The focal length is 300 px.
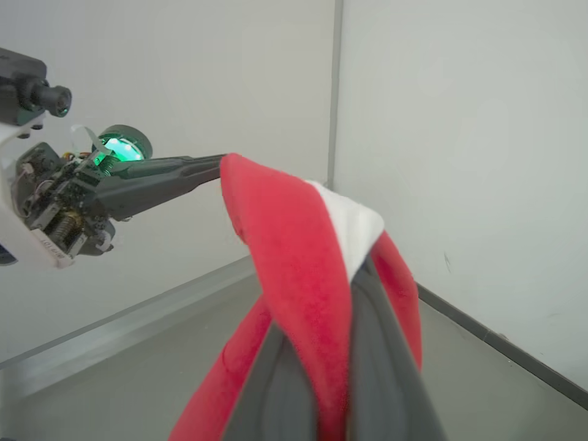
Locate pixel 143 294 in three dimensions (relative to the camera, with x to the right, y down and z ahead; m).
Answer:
(-0.415, 0.206, 0.872)

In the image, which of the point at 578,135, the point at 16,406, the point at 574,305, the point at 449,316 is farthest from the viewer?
the point at 449,316

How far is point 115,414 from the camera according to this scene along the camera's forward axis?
67.3 cm

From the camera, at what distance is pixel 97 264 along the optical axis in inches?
29.83

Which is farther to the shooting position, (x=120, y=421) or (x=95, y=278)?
(x=95, y=278)

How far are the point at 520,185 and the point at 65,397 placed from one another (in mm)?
1134

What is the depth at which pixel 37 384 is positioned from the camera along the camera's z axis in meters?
0.74

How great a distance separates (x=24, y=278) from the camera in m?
0.69

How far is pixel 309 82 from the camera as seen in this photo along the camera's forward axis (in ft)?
2.99

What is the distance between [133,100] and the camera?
66.7 cm

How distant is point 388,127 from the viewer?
0.87 m

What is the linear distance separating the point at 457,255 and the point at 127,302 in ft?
2.99

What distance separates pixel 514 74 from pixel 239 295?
3.012 ft

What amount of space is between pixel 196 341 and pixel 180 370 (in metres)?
0.09

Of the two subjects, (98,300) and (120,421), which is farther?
(98,300)

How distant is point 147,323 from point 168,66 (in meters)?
0.68

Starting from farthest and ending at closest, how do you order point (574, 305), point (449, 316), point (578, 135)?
1. point (449, 316)
2. point (574, 305)
3. point (578, 135)

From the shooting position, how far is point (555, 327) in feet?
2.14

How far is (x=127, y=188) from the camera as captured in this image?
0.21m

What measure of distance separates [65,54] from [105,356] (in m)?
0.69

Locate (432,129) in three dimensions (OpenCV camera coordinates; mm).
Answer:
(361, -237, 763)

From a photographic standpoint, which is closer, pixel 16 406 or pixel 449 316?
pixel 16 406

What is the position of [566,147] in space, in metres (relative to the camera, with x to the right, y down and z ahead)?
(0.533, -0.144, 0.542)
